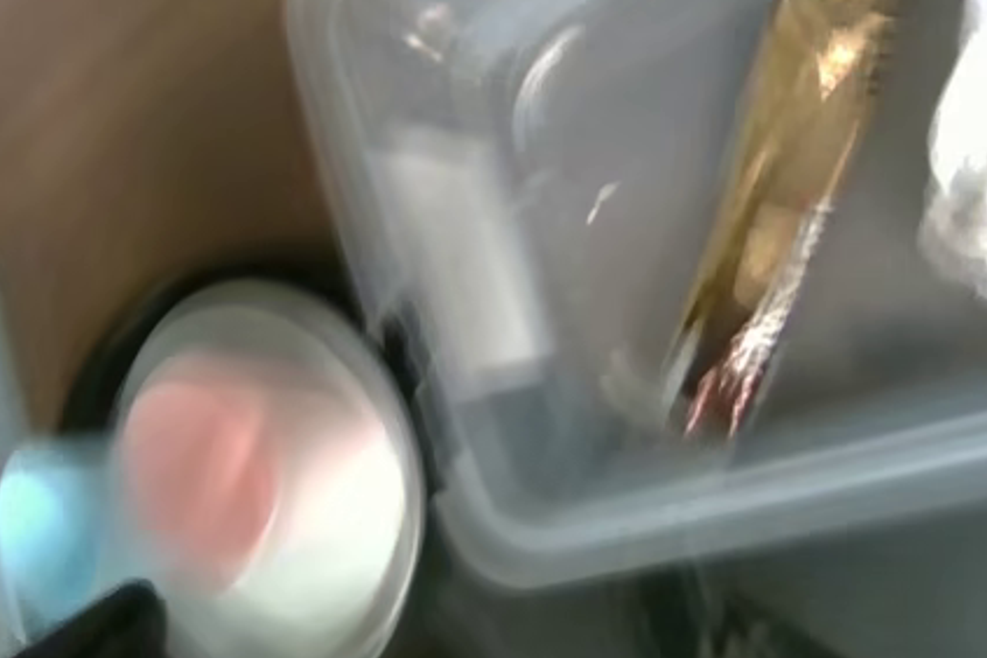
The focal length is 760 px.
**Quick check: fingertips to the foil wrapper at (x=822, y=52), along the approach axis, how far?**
6.7 in.

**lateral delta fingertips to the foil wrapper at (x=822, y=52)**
Right by 4.6 in.

